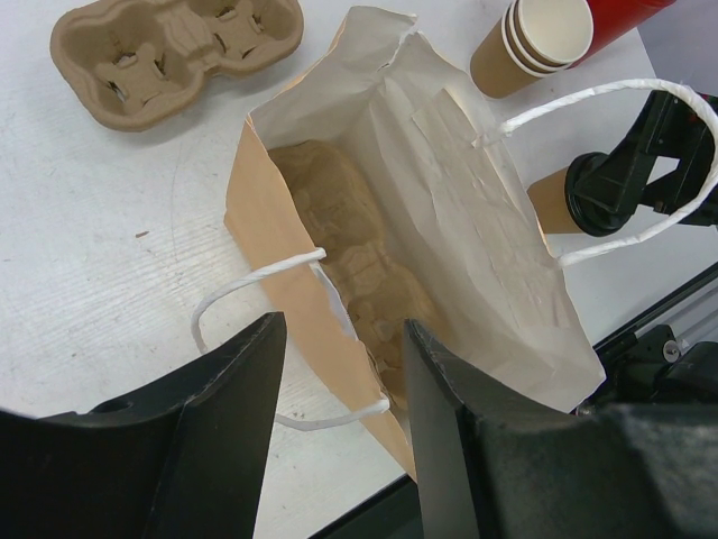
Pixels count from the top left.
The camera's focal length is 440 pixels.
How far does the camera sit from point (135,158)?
Around 41.8 cm.
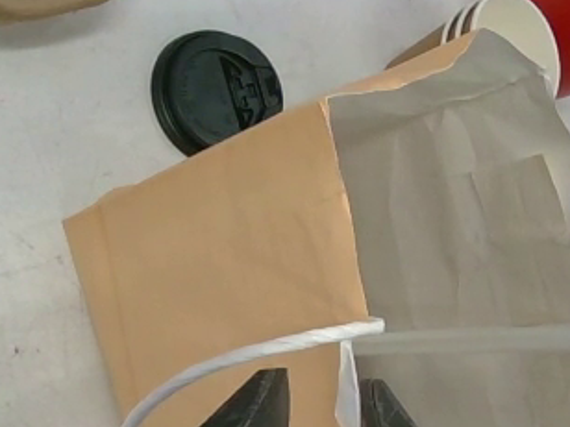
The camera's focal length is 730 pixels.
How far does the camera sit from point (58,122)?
Around 44.3 cm.
